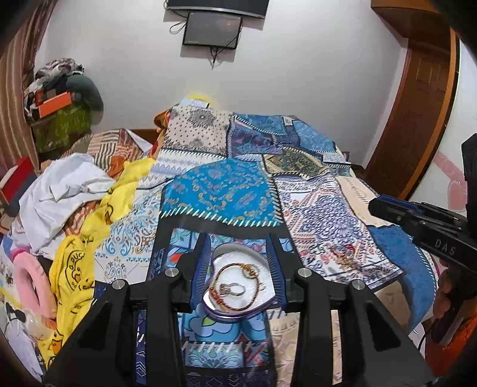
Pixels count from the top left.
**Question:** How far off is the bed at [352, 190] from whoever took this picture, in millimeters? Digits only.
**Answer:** 429

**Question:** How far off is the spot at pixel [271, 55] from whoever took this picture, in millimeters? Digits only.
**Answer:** 1139

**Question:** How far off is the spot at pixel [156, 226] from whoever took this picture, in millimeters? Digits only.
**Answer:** 276

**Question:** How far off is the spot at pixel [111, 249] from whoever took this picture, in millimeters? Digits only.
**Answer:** 235

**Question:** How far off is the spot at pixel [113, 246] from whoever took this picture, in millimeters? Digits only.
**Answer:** 238

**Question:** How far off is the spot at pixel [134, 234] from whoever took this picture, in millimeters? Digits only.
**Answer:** 259

